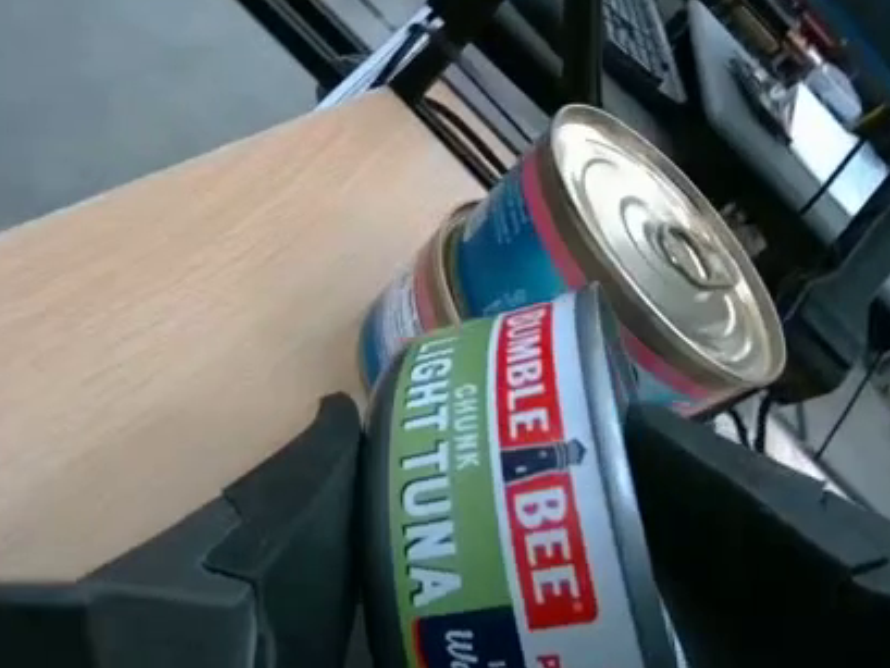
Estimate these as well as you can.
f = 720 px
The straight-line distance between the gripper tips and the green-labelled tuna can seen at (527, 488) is 1 inch.
